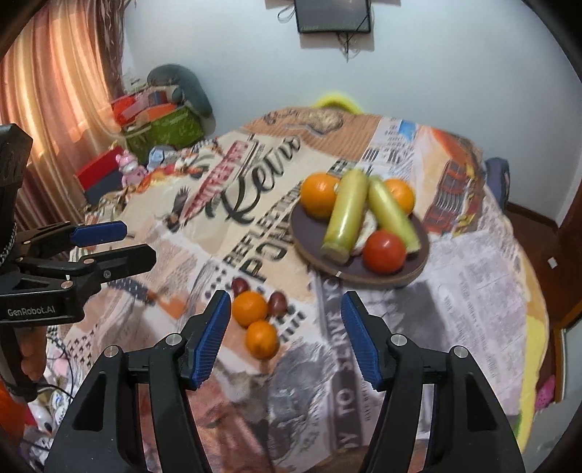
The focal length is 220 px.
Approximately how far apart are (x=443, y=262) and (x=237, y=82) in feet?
5.016

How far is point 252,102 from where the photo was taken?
4.199 feet

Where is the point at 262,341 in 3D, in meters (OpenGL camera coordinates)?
(-0.019, -0.086, -0.179)

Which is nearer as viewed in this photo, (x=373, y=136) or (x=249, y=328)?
(x=249, y=328)

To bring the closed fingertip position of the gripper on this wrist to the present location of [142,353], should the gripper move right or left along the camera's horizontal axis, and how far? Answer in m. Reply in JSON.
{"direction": "left", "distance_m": 0.055}

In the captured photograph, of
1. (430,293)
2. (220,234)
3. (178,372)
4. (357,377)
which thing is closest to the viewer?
(178,372)

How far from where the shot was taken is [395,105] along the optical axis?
3.282ft

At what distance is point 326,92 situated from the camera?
3.603ft

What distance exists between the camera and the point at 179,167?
406 millimetres

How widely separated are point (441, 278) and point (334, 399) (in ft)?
0.627

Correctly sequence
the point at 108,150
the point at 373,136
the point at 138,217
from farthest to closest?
1. the point at 108,150
2. the point at 373,136
3. the point at 138,217

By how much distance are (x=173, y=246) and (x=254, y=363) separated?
197mm

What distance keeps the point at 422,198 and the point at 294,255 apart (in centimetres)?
24.7

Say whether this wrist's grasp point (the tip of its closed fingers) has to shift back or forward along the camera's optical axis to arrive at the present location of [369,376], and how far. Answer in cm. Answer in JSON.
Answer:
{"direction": "back", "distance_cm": 6.4}

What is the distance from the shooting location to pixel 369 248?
231mm

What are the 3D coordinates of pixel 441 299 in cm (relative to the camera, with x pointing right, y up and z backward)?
(18.4, -6.8, -21.0)

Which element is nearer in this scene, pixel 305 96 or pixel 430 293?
pixel 430 293

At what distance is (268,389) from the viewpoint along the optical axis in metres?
0.164

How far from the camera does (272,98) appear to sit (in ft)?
4.022

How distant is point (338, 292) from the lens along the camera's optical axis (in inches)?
9.25

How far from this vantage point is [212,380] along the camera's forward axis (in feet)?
0.553

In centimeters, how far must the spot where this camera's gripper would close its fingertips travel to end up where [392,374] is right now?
7.9

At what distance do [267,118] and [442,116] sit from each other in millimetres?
1098

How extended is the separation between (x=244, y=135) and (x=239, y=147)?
0.181ft

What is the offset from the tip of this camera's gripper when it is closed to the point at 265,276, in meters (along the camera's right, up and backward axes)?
(-0.023, -0.005, -0.130)

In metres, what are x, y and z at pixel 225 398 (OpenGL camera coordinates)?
(-0.051, -0.136, -0.155)

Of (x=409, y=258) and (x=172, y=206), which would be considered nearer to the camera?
(x=409, y=258)
